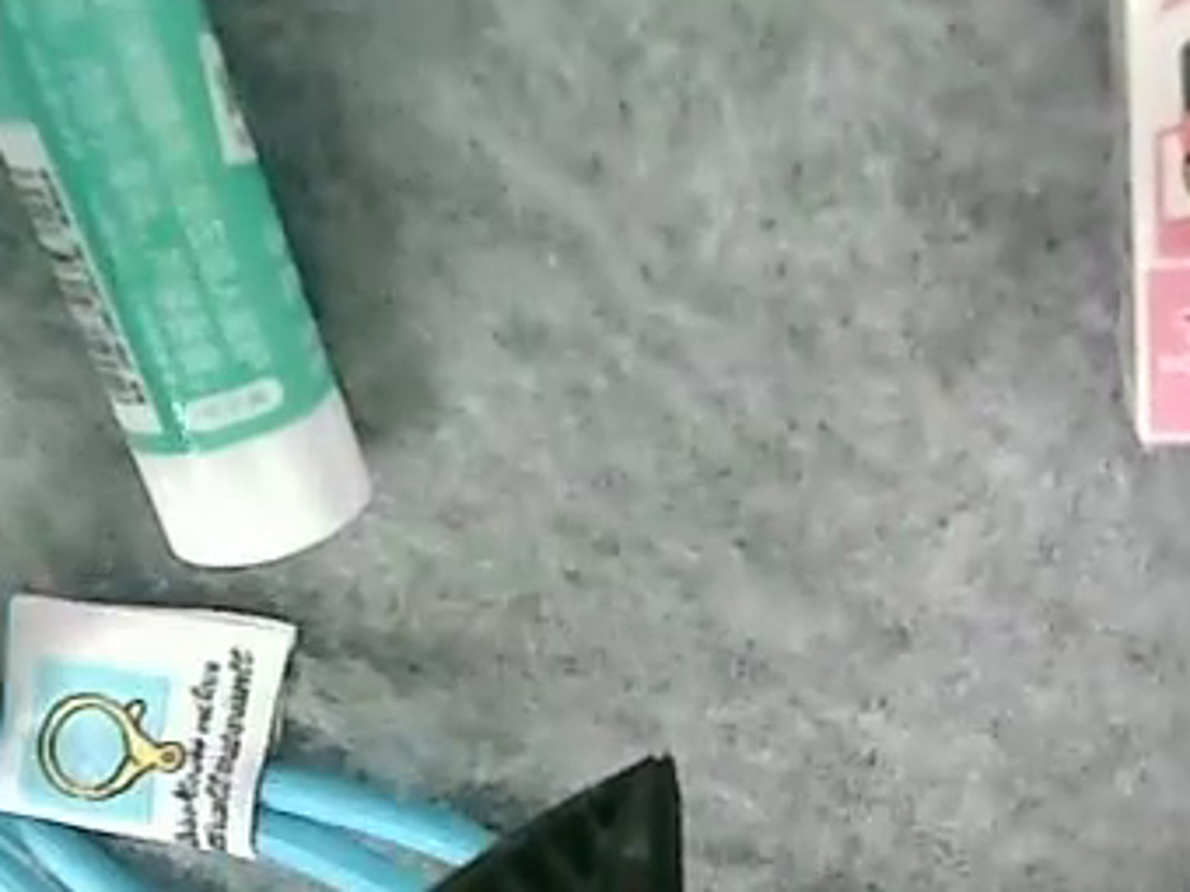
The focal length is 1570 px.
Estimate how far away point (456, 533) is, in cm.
16.8
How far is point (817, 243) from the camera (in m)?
0.151
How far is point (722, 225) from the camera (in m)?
0.150
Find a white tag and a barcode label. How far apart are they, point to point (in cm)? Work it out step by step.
White tag: at (138, 708), depth ≈ 17.5 cm
Barcode label: at (22, 148), depth ≈ 13.3 cm
Gap in the image plane ≈ 5.1 cm
Depth gap = 17.5 − 13.3 = 4.2 cm
Distance = √(gap in the image plane² + depth gap²) = √(5.1² + 4.2²) = 6.6 cm
